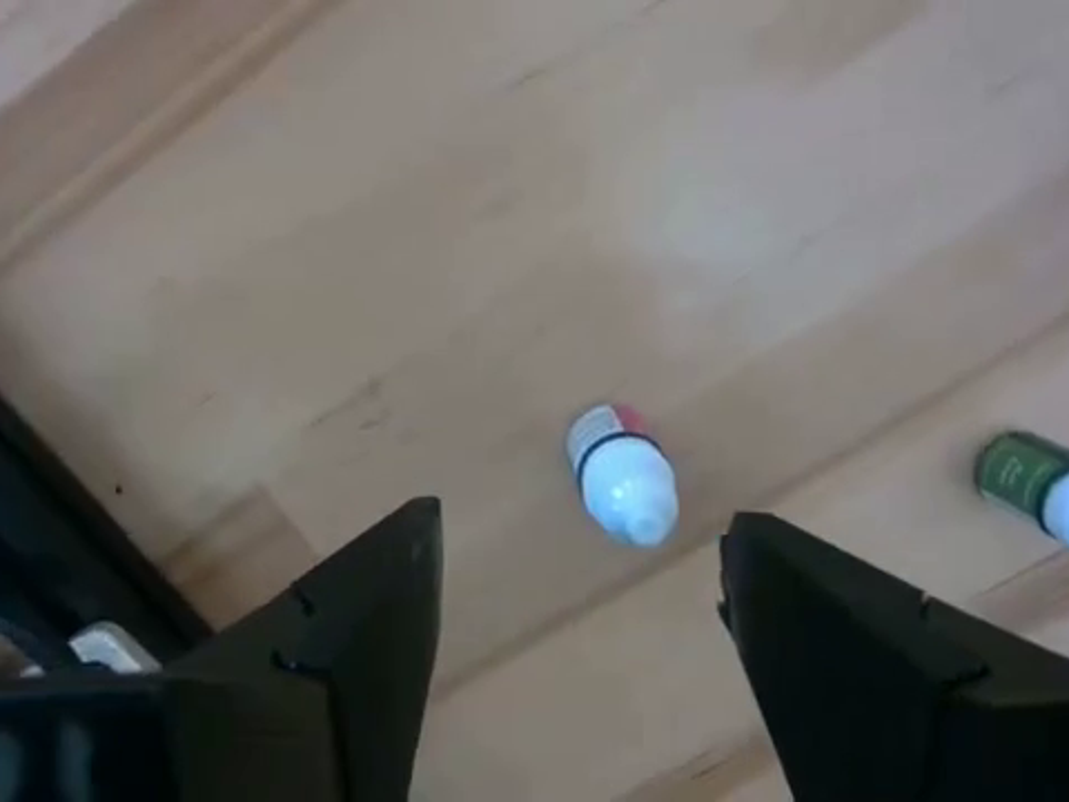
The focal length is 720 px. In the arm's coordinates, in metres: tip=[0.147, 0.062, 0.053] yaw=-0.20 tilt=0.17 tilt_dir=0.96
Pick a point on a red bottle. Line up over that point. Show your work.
Red bottle: pixel (618, 471)
Going straight down, the gripper lands at: (563, 467)
Gap right in the picture ≈ 0.009 m
Gap up in the picture ≈ 0.003 m
Picture right, in the arm's axes = (cos(yaw), sin(yaw)) = (cos(-0.20), sin(-0.20)) = (0.980, -0.199)
Picture up, in the arm's axes = (-sin(yaw), cos(yaw)) = (0.199, 0.980)
Move = gap right × picture right + gap up × picture up = 0.009 × (0.980, -0.199) + 0.003 × (0.199, 0.980) = (0.009, 0.001) m
Target = tip + move = (0.147, 0.062) + (0.009, 0.001) = (0.156, 0.063) m
Distance to move = √(0.009² + 0.001²) = 0.009 m
Lined up before the move (within 0.02 m)? 0.009 < 0.02, so yes
